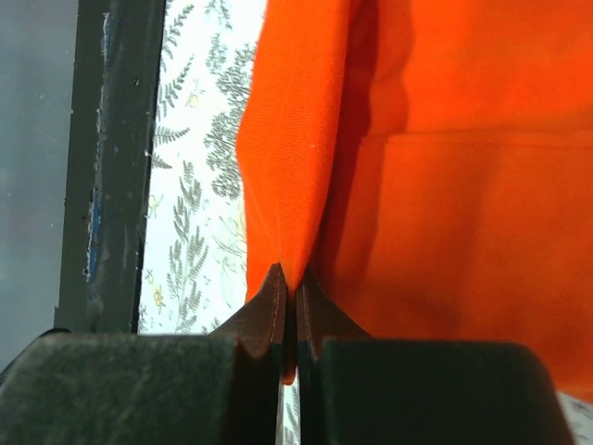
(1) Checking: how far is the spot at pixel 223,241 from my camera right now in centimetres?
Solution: 20.2 cm
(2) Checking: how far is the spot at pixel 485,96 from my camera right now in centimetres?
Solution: 11.6 cm
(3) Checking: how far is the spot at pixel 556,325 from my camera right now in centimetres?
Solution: 10.3 cm
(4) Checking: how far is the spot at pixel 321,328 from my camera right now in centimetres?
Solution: 8.3 cm
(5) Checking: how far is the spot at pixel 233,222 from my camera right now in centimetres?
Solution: 19.6 cm
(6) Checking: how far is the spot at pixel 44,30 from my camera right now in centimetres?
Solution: 34.7 cm
